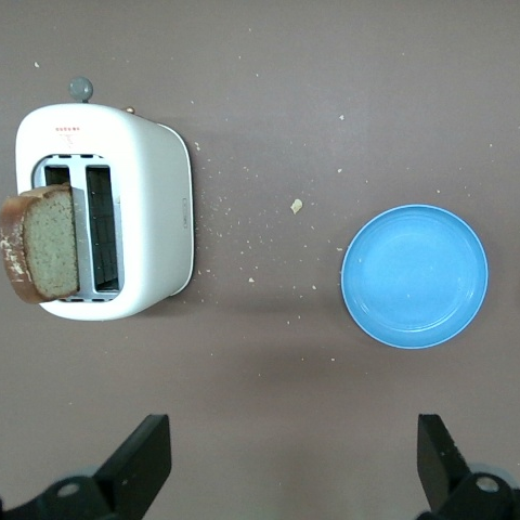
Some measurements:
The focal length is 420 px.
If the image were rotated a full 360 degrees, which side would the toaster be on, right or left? Left.
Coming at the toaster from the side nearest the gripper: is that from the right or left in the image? Right.
